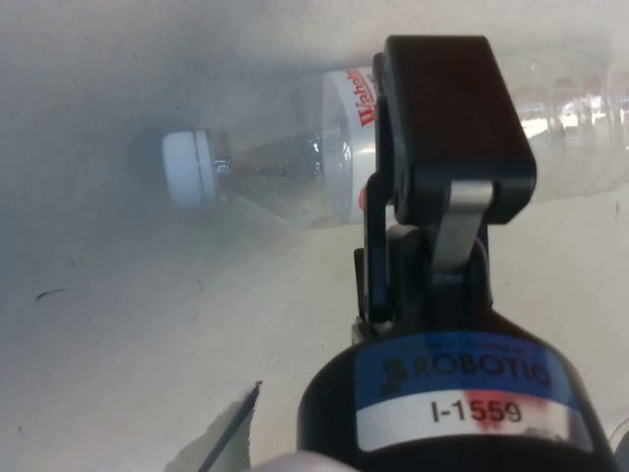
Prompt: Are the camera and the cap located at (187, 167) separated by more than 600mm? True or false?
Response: false

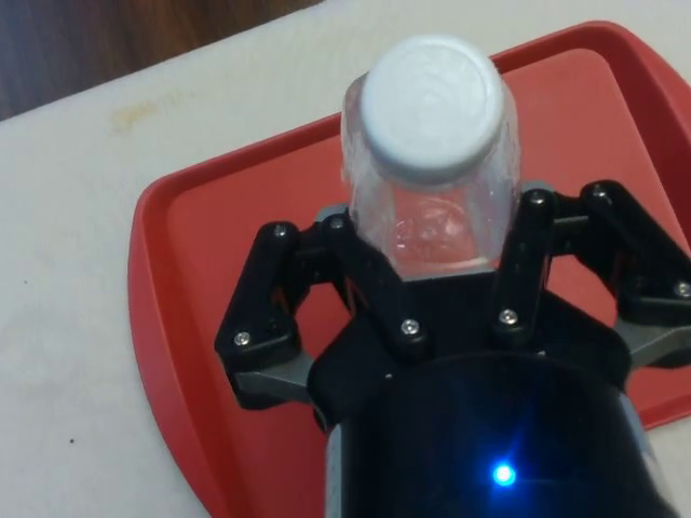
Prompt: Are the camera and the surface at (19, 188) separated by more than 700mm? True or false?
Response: false

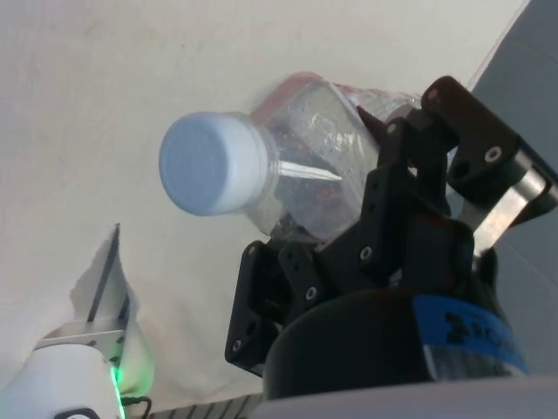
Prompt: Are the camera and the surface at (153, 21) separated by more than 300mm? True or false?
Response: true

